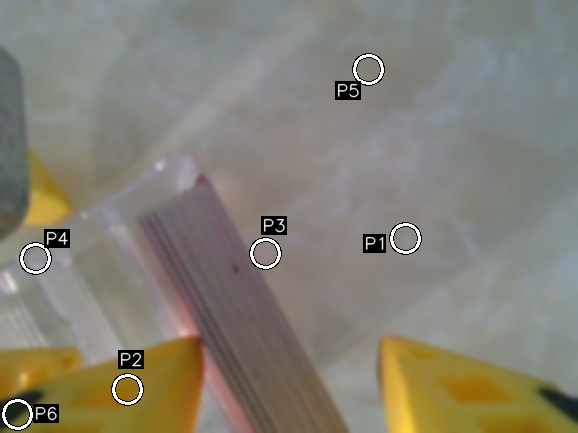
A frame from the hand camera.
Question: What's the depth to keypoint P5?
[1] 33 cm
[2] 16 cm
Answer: [2] 16 cm

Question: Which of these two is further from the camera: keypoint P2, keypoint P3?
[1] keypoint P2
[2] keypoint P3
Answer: [2] keypoint P3

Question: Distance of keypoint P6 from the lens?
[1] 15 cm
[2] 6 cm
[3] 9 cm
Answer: [2] 6 cm

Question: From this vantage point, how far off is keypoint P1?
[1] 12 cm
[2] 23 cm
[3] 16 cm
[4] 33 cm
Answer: [3] 16 cm

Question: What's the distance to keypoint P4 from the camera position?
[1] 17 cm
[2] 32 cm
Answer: [1] 17 cm

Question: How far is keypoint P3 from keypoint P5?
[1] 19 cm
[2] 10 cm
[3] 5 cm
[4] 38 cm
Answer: [2] 10 cm

